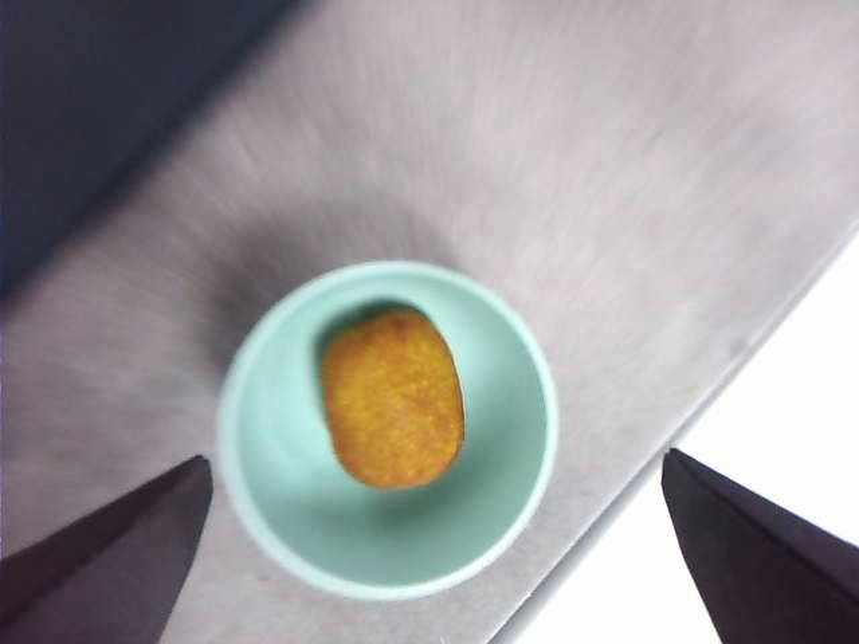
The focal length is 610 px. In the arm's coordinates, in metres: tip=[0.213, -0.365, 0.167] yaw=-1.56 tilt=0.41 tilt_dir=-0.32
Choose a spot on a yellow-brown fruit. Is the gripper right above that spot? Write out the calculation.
Yellow-brown fruit: pixel (393, 399)
Going straight down, the gripper lands at: (402, 409)
Error right in the image: about -0.003 m
Error up in the image: about 0.004 m
Image right, in the arm's axes = (cos(yaw), sin(yaw)) = (cos(-1.56), sin(-1.56)) = (0.011, -1.000)
Image up, in the arm's axes = (-sin(yaw), cos(yaw)) = (1.000, 0.011)
Move = error right * image right + error up * image up = -0.003 * (0.011, -1.000) + 0.004 * (1.000, 0.011) = (0.004, 0.003) m
Goal = tip + move = (0.213, -0.365) + (0.004, 0.003) = (0.217, -0.362) m
Length of the move = sqrt(0.004^2 + 0.003^2) = 0.005 m
Lined up (within 0.02 m)? 0.005 < 0.02, so yes
